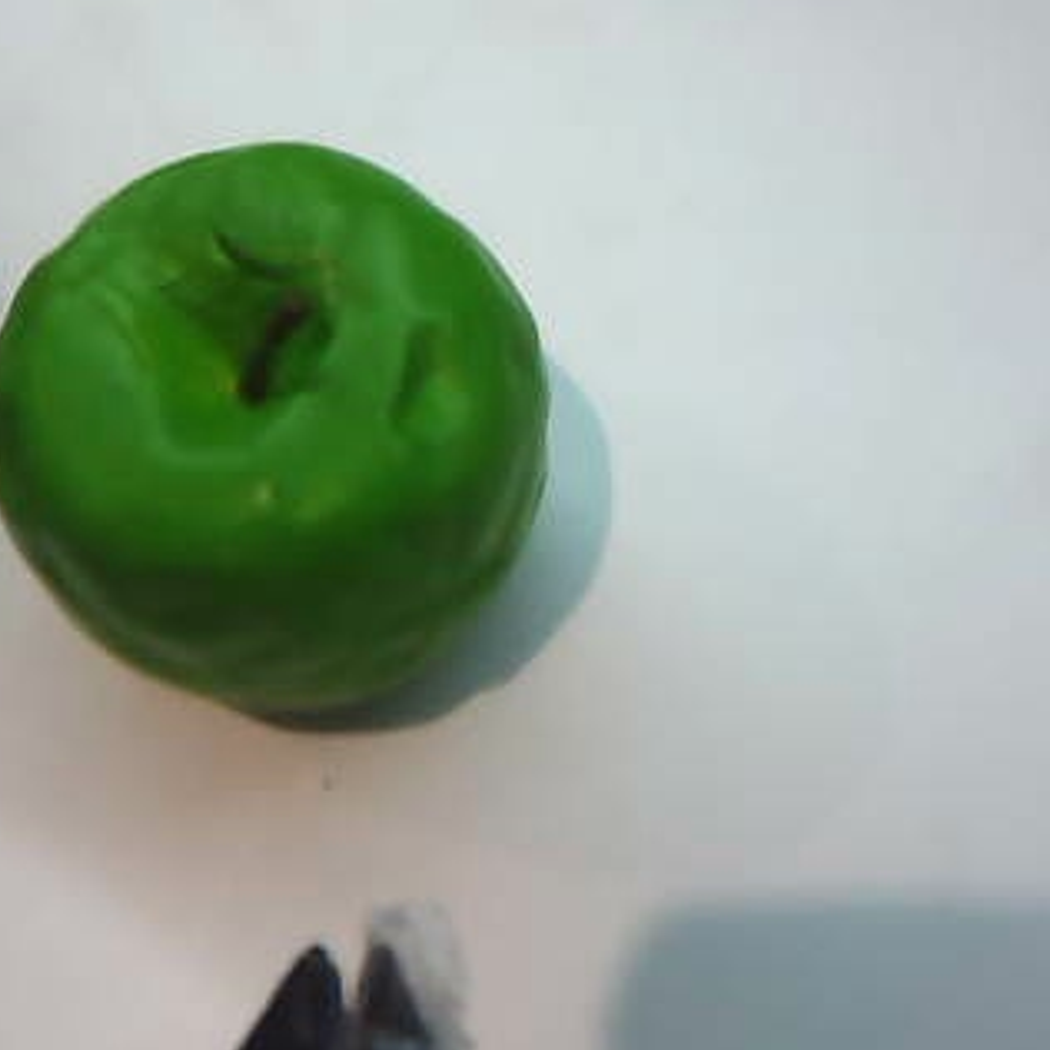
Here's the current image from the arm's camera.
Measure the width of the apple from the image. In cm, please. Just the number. 7.9
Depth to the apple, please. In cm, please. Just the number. 19.6
